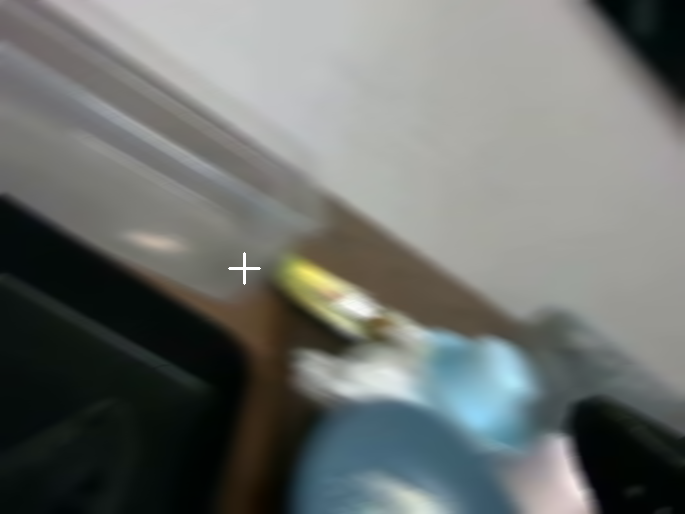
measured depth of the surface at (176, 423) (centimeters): 25.5
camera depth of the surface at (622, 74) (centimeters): 55.8
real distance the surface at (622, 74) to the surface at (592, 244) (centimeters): 24.9
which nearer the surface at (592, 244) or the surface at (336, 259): surface at (336, 259)
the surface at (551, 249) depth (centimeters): 69.8
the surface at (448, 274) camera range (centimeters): 71.5
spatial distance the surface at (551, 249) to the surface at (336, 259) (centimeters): 37.3
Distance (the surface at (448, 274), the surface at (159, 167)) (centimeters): 52.6
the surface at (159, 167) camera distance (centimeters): 27.1
